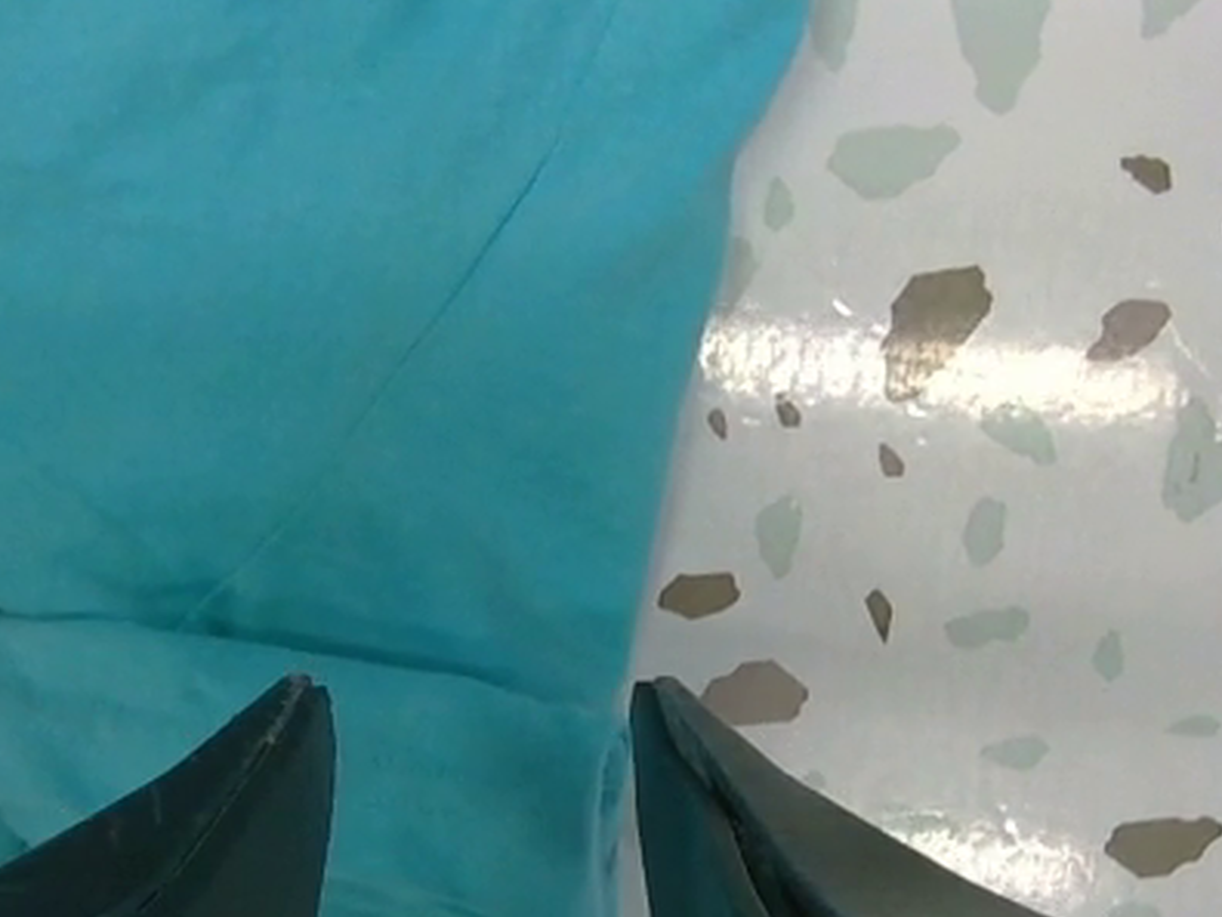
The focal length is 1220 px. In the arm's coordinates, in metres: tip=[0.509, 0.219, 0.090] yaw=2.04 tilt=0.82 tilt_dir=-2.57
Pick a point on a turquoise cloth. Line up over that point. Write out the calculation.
Turquoise cloth: at (131, 248)
Spot straight below the gripper: (516, 643)
Error right in the picture ≈ -0.067 m
Error up in the picture ≈ 0.067 m
Picture right, in the arm's axes = (cos(yaw), sin(yaw)) = (cos(2.04), sin(2.04)) = (-0.452, 0.892)
Picture up, in the arm's axes = (-sin(yaw), cos(yaw)) = (-0.892, -0.452)
Move = error right * picture right + error up * picture up = -0.067 * (-0.452, 0.892) + 0.067 * (-0.892, -0.452) = (-0.029, -0.090) m
New position = tip + move = (0.509, 0.219) + (-0.029, -0.090) = (0.480, 0.129) m
Length of the move = sqrt((-0.029)^2 + (-0.090)^2) = 0.095 m
Lined up before moving (within 0.02 m)? 0.095 >= 0.02, so no
